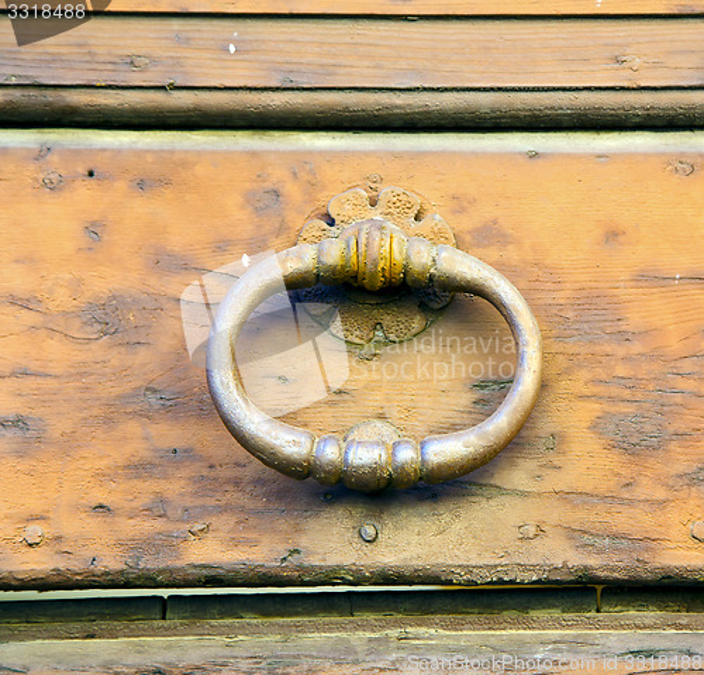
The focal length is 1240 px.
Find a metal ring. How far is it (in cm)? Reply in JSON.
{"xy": [373, 446], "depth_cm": 47.6}
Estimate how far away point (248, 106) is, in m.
0.523
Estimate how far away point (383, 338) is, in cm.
50.9
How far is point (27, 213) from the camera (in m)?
0.520
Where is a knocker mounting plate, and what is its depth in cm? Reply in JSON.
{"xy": [382, 303], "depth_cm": 50.9}
